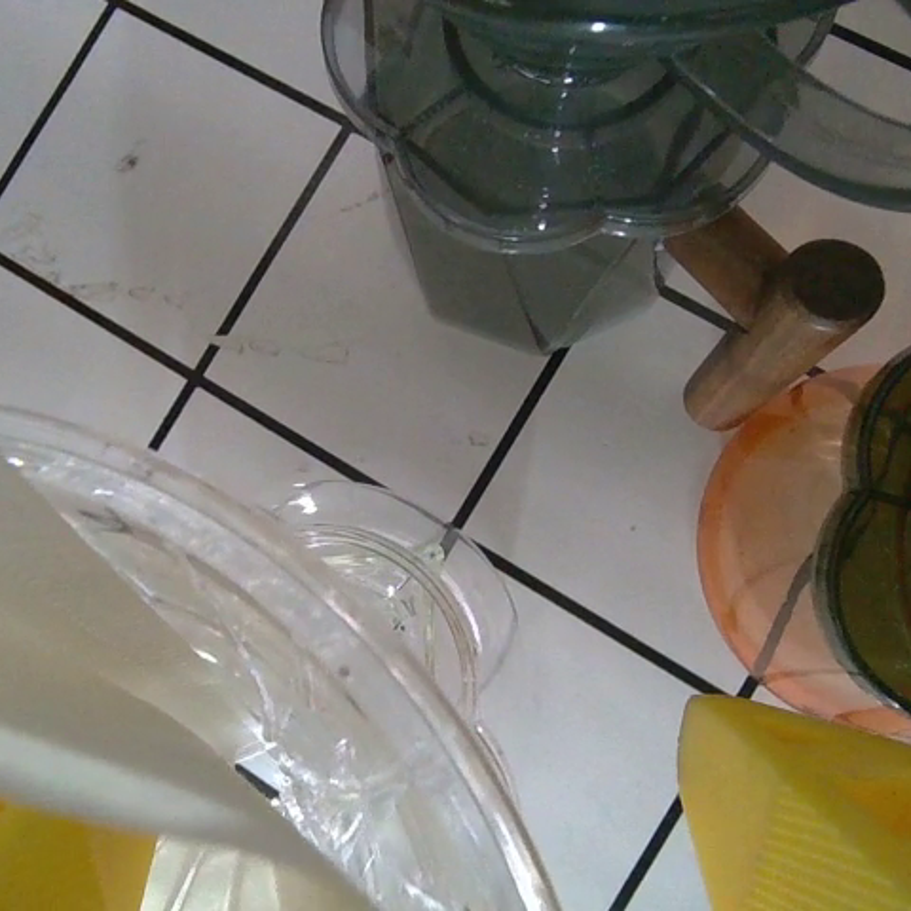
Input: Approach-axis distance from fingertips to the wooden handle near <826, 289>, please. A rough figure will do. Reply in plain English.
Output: Looks like 7 cm.
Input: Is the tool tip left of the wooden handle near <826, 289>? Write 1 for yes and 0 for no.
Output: 1
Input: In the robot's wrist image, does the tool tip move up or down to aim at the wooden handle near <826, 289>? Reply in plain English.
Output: That's a move up.
